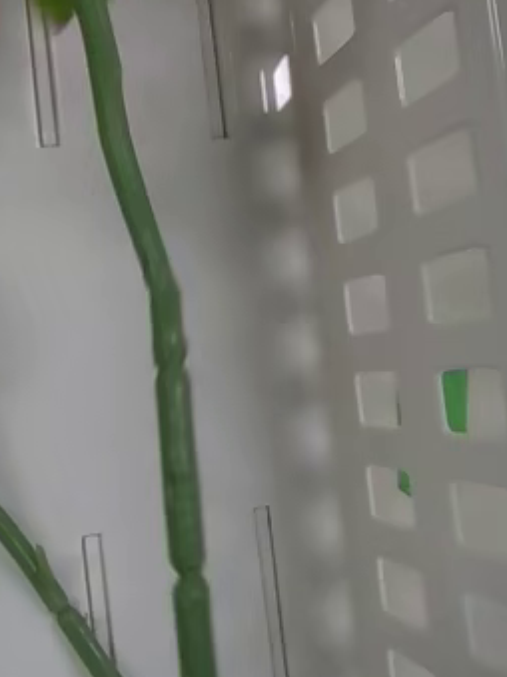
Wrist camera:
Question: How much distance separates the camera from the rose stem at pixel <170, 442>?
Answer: 8.3 in

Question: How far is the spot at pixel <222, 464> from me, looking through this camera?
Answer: 8.5 in

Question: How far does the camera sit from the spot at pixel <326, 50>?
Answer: 8.2 in

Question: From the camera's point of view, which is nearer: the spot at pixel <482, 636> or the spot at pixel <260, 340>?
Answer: The spot at pixel <482, 636>

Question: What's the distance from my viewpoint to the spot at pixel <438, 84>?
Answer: 6.5 in

